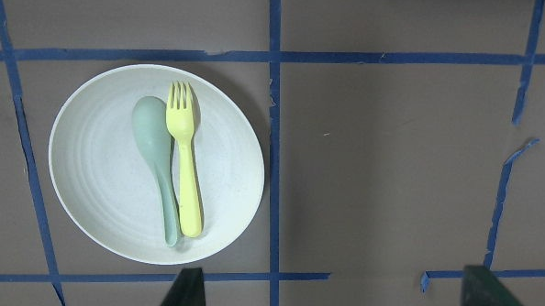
How far left/right must the TCP travel to sit in line with the grey-green spoon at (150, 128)? Answer in a sentence.

Lining my fingers up with the grey-green spoon takes a sideways move of 0.159m to the left.

Need the vertical delta between the gripper's pointing axis and the grey-green spoon in tool coordinates. Answer in a sentence.

In the eye-in-hand camera, the up/down gap between the gripper's aim and the grey-green spoon is 0.029m up.

Compute the x-y correction (end-effector frame, no approach) needed to point the gripper at the fork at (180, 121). Answer in a sentence.

The sideways and vertical offset from the gripper's axis to the fork is 0.129m to the left and 0.036m up.

From this vantage point, how far off is the plate at (103, 180)? Answer in a sentence.

The plate at (103, 180) sits 0.427m from the camera.

